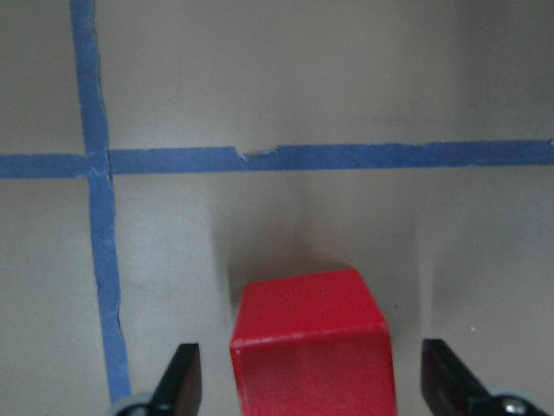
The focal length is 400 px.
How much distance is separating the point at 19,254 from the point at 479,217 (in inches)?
7.53

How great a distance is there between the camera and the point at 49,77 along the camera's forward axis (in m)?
0.15

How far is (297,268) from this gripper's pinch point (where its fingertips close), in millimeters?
35

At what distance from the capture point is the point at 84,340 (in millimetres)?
175

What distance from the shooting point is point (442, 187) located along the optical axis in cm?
16.0

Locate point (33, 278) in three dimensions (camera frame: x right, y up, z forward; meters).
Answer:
(-0.106, -0.031, 0.169)

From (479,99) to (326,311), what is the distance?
10.0 cm

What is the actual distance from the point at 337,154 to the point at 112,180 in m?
0.09

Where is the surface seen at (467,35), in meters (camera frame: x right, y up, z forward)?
(0.069, 0.063, 0.149)

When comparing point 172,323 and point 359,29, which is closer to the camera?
point 359,29

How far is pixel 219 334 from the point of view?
0.570 ft

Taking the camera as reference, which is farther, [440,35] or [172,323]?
[172,323]

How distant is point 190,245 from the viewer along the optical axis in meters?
0.17

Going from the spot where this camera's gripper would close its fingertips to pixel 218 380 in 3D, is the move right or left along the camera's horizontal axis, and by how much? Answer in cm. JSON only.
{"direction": "left", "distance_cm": 3.9}

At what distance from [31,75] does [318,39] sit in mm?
110

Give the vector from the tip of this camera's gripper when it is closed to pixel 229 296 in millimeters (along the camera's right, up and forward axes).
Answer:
(-33, 21, 11)

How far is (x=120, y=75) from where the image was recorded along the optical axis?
15.3 centimetres

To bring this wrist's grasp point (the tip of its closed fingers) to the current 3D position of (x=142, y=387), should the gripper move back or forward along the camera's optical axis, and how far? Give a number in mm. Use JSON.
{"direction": "forward", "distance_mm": 20}

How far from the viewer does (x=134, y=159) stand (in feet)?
0.52

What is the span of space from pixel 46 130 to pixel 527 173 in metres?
0.19

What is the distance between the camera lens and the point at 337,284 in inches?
5.97

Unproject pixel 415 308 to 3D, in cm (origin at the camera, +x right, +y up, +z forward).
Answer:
(5.7, -4.4, 17.1)

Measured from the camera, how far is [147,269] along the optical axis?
0.17 meters

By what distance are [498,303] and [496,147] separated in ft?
0.22

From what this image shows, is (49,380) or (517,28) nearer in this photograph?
(517,28)
